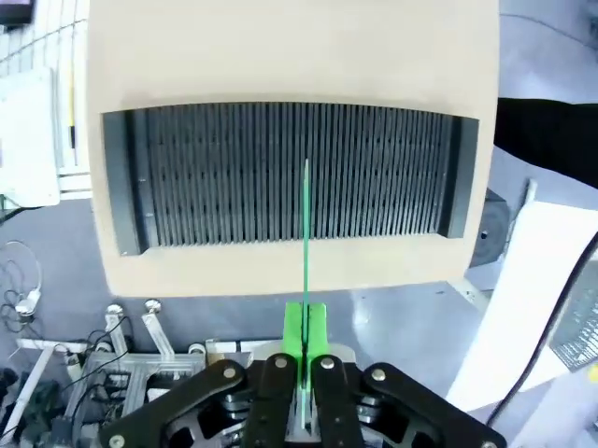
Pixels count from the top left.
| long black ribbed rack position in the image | 291,187 |
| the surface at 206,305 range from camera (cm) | 148.1 |
